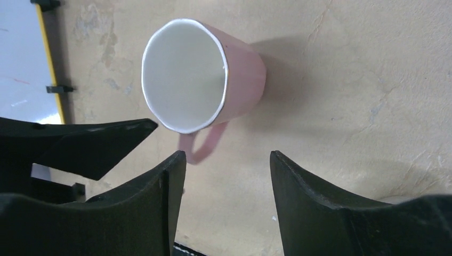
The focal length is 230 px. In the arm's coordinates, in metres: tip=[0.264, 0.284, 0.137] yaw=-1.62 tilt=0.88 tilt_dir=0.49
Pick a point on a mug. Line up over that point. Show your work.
Mug: at (204, 71)
Spot straight below the gripper: (287, 128)
Offset right in the picture ≈ -0.068 m
Offset up in the picture ≈ 0.060 m
Picture right, in the arm's axes = (cos(yaw), sin(yaw)) = (cos(-1.62), sin(-1.62)) = (-0.049, -0.999)
Picture up, in the arm's axes = (-sin(yaw), cos(yaw)) = (0.999, -0.049)
Move = offset right · picture right + offset up · picture up = -0.068 · (-0.049, -0.999) + 0.060 · (0.999, -0.049) = (0.063, 0.065) m
Target = tip + move = (0.264, 0.284) + (0.063, 0.065) = (0.327, 0.349) m
Distance to move = √(0.063² + 0.065²) = 0.091 m
Lined up already (within 0.02 m)? 0.091 ≥ 0.02, so no
